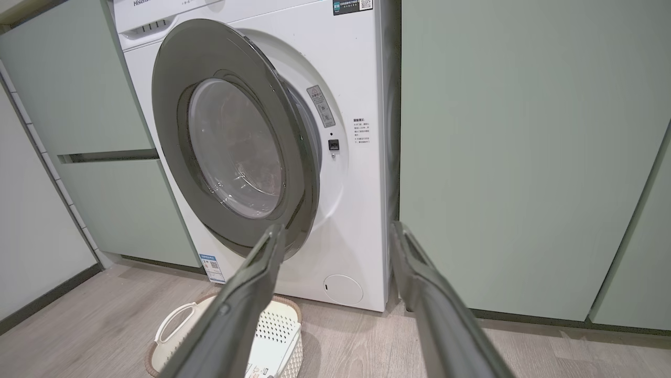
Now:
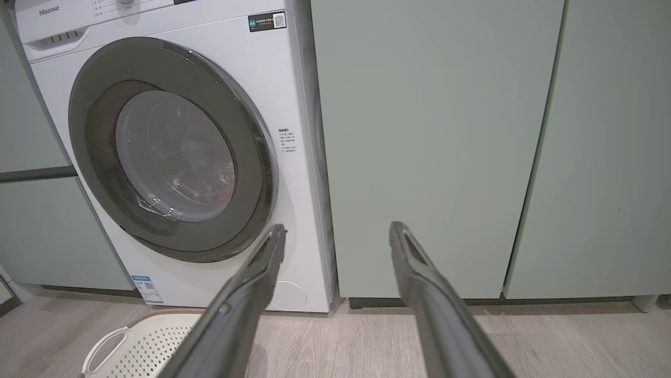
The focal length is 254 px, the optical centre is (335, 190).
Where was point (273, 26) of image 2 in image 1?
[359, 8]
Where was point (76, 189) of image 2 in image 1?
[157, 170]
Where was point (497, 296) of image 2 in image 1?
[582, 318]
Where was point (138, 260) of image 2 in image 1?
[205, 241]
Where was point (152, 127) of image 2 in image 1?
[228, 114]
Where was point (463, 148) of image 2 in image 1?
[564, 146]
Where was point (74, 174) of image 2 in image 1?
[156, 157]
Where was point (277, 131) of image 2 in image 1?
[351, 121]
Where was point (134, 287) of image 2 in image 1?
[201, 265]
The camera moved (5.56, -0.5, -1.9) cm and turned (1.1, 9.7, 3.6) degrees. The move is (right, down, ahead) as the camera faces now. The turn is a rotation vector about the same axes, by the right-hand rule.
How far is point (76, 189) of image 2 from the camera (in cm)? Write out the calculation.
In image 1: (157, 170)
Lens distortion: too large to triangulate
Depth by eye ≈ 64.3 cm
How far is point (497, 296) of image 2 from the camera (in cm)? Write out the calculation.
In image 1: (582, 318)
Lens distortion: too large to triangulate
Depth by eye ≈ 63.4 cm
